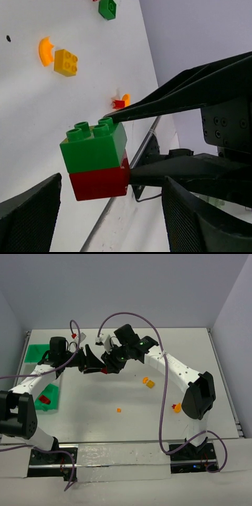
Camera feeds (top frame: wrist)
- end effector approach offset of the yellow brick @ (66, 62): 25.6 centimetres.
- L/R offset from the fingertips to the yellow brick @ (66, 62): 8.0 centimetres to the left.
